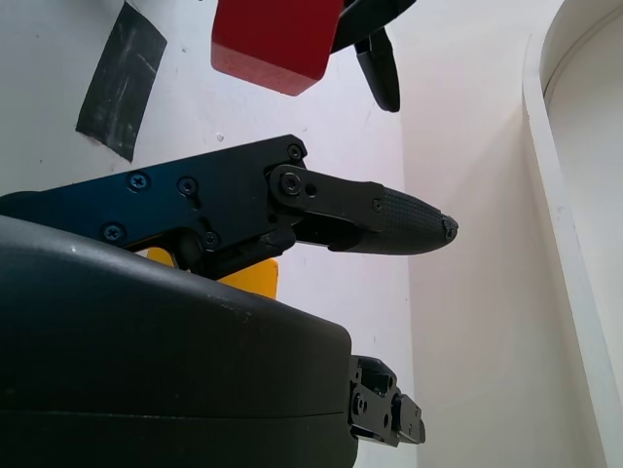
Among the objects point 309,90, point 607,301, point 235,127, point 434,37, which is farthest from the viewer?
point 434,37

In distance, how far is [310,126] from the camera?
14.64 inches

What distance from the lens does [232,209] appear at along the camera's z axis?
0.085 m

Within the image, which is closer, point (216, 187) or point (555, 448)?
point (216, 187)

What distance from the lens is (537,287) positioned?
0.505m

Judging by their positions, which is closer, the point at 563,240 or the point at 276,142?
the point at 276,142

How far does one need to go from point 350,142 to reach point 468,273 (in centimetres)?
25.9

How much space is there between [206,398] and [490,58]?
2.498ft

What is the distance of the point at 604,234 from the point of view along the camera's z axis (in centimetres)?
52.1

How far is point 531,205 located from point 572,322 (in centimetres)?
20.6

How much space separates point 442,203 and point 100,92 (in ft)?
1.732

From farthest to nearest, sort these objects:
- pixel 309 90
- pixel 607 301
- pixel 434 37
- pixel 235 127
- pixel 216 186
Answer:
pixel 434 37 > pixel 607 301 > pixel 309 90 > pixel 235 127 > pixel 216 186

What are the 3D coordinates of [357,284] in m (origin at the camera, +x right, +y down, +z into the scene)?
(0.041, 0.052, 0.411)

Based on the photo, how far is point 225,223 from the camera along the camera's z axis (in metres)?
0.084

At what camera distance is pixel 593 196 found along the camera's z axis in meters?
0.544

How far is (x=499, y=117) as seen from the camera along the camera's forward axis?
0.619m

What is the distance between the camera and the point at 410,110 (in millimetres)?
706

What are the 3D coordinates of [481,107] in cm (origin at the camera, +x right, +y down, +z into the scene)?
(27.2, -21.4, 64.1)

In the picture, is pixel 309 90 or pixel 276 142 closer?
pixel 276 142

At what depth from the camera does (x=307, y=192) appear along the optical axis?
0.096m

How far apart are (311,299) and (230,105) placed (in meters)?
0.165

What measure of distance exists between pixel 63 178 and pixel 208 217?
111 millimetres

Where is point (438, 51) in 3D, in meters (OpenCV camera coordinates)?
(0.226, -0.350, 0.725)
